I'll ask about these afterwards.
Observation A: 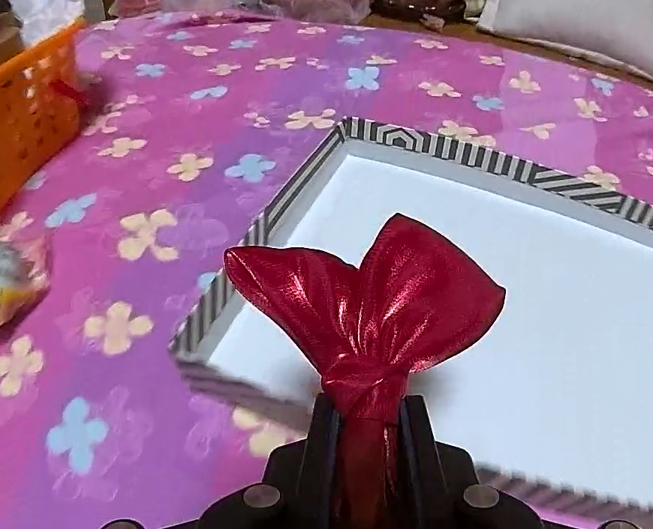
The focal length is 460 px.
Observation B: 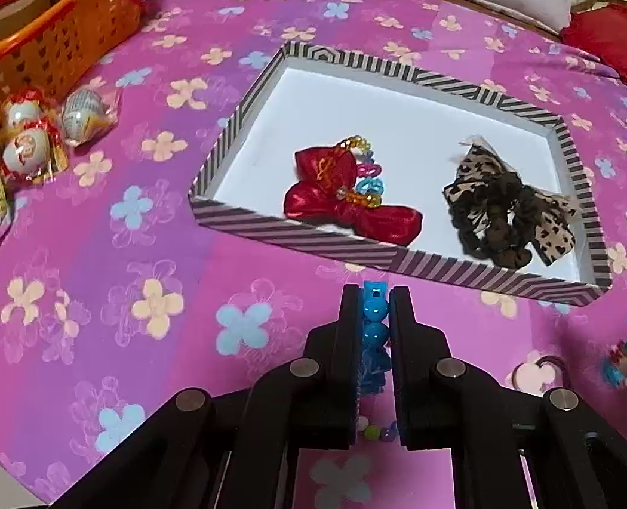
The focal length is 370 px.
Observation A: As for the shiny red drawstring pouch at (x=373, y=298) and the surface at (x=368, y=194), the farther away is the surface at (x=368, y=194).
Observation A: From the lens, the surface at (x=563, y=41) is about 71.0 centimeters away.
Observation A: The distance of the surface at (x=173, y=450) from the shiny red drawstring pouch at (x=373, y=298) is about 14.1 centimeters.
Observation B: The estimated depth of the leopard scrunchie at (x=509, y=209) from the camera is 27.3 centimeters.
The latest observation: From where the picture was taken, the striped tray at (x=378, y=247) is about 23.4 centimeters away.
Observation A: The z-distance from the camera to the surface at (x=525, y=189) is 31.2 centimeters.
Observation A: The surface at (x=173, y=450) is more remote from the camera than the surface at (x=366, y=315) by 7.8 centimeters.
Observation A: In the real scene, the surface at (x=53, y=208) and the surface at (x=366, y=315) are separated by 32.4 centimeters, point to point.
